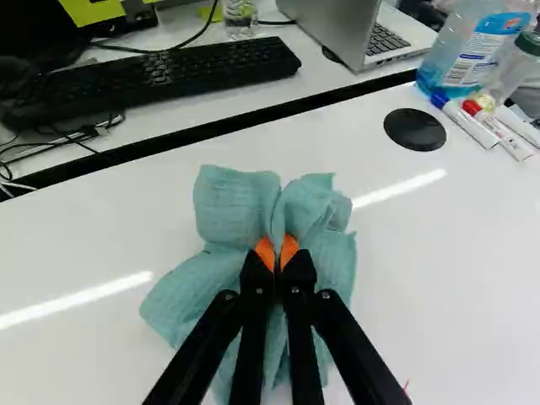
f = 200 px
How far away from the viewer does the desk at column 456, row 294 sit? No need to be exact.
196 millimetres

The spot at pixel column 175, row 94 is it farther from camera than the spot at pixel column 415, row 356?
yes

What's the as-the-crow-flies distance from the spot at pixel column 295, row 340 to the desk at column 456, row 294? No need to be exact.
196 millimetres

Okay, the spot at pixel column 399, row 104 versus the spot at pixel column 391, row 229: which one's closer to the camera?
the spot at pixel column 391, row 229

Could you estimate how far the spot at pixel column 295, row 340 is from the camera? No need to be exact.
98 millimetres

